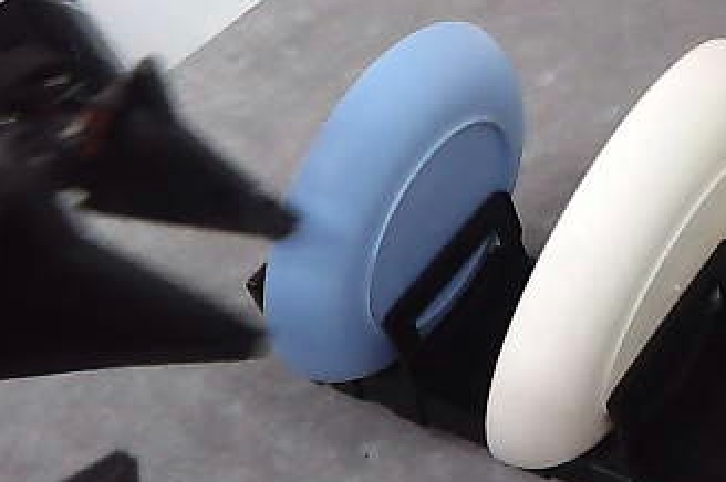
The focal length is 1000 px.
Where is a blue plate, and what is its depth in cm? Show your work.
Position in the image: (419, 144)
Endpoints: (279, 356), (495, 43)
Size in the image = √((495 - 279)² + (356 - 43)²) = 380 px
Real size ≈ 18.6 cm
Depth = focal length · real size / size in the image = 1000 · 18.6 / 380 = 48.9 cm
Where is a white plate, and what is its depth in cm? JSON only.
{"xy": [665, 191], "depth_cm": 35.9}
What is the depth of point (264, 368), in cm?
61.7
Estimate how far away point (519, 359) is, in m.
0.37
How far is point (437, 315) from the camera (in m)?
0.53
